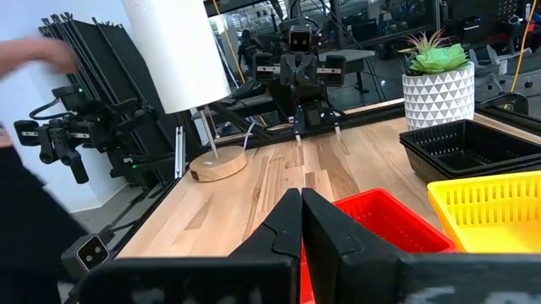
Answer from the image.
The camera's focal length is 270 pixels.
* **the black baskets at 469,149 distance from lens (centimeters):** 44.4
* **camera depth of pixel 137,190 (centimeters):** 311.2
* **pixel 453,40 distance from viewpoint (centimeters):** 221.5
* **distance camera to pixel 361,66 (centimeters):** 111.8
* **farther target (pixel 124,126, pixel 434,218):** pixel 124,126
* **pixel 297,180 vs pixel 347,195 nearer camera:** pixel 347,195
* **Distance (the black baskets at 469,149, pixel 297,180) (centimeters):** 29.7
